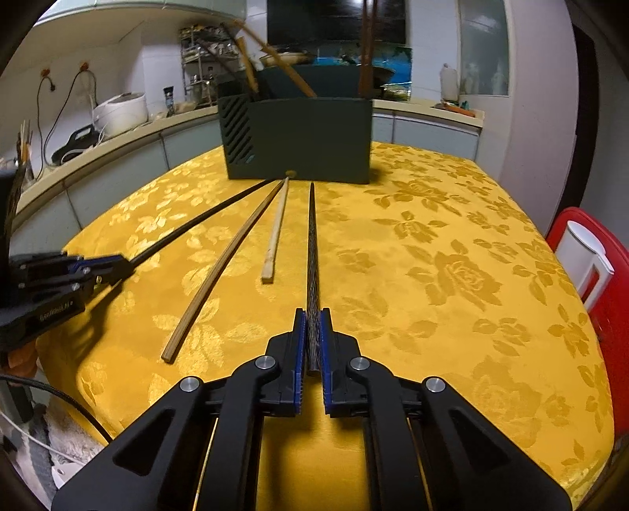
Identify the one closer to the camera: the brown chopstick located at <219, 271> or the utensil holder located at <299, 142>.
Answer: brown chopstick
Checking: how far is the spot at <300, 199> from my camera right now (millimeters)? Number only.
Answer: 272
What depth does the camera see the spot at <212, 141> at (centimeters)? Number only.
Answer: 99.5
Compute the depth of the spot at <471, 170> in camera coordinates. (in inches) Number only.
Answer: 15.9
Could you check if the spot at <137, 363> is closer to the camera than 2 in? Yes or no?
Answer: No
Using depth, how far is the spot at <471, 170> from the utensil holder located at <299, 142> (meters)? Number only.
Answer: 0.373
